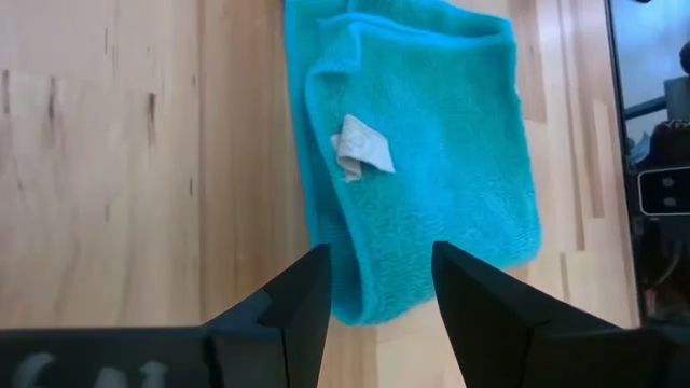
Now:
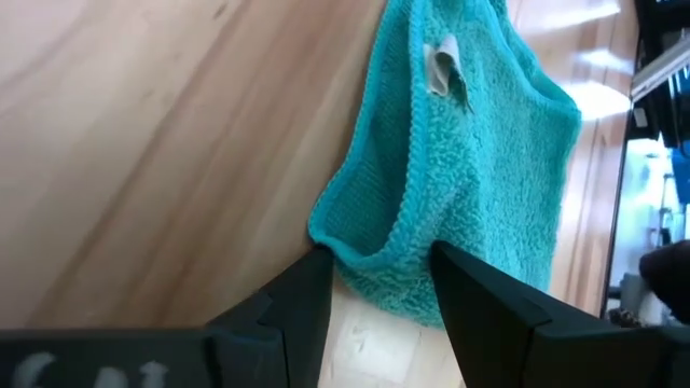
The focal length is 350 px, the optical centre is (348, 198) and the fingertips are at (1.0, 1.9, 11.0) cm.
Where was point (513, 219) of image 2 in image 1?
[483, 168]
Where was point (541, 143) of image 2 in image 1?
[484, 83]
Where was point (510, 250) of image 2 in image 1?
[489, 197]
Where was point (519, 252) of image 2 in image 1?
[498, 192]
